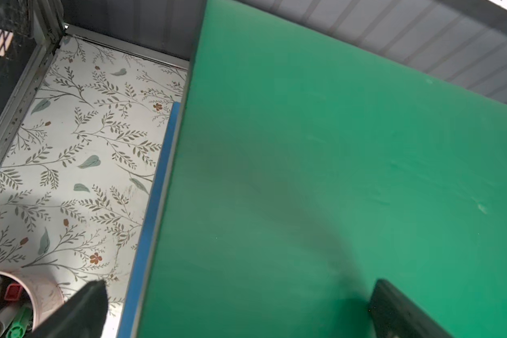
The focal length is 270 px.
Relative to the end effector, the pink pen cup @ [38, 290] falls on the left.
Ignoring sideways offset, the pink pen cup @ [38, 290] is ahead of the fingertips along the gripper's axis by 123 millimeters.
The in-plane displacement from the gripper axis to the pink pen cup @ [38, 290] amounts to 204 millimeters left and 170 millimeters down.
